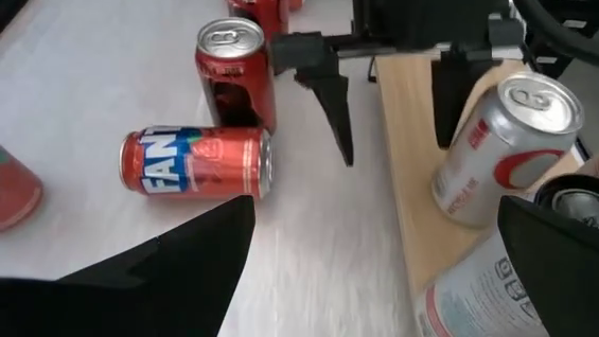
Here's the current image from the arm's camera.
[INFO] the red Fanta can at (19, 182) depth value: 10.9 inches
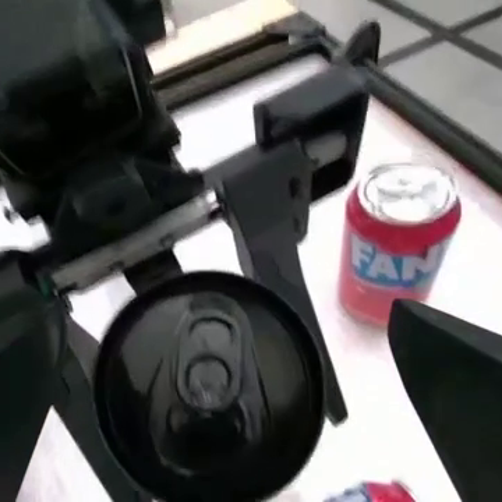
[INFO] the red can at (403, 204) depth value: 10.4 inches
